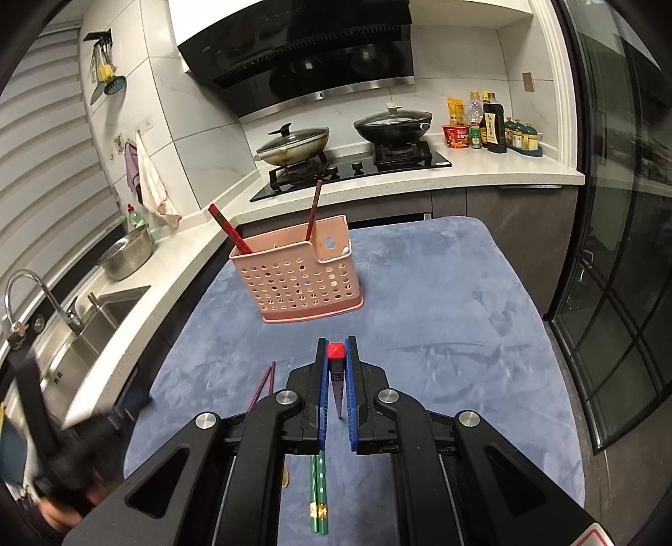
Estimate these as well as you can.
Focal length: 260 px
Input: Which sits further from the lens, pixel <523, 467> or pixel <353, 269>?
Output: pixel <353, 269>
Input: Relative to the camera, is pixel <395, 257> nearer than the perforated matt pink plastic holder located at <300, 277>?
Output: No.
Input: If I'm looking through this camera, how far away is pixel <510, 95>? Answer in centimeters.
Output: 85.7
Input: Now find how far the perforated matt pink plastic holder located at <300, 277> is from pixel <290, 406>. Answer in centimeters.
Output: 32.8
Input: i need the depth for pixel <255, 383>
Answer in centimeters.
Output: 36.5
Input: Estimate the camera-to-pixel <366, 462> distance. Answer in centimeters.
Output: 24.2
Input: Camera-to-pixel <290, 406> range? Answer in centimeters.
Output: 7.1
